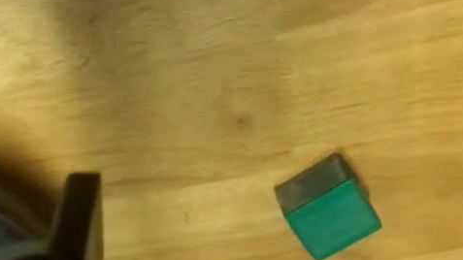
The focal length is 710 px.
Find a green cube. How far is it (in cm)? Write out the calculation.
Location: (328, 211)
Edges: (305, 171), (348, 247)
Size in pixels = √((348 − 305)² + (247 − 171)²) = 87 px
Physical size ≈ 4.6 cm
Depth = focal length × physical size ÷ size in pixels = 710 × 4.6 ÷ 87 = 37.5 cm
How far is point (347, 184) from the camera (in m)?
0.360
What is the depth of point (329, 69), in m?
0.353
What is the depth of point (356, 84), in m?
0.357
